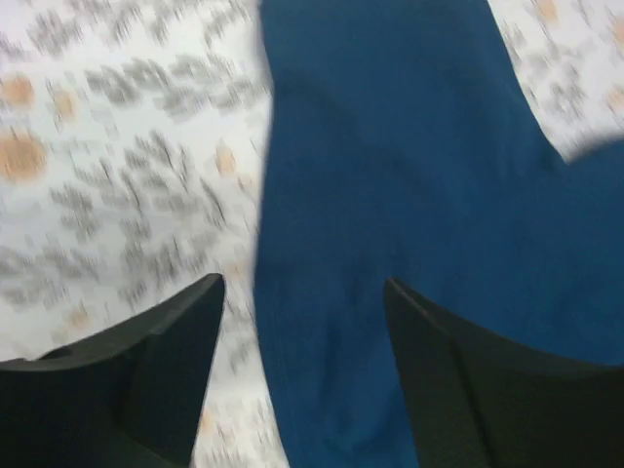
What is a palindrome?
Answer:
A palindrome is a word or phrase that reads the same forwards and backwards.
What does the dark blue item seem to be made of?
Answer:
Fabric
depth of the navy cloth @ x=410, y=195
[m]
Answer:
Roughly 0.244m
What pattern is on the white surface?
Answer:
Grey leaves and orange-tan spots
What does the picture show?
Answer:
A piece of dark blue cloth lies on a white surface printed with grey leaves and orange-tan spots, with two black gripper fingers in front.
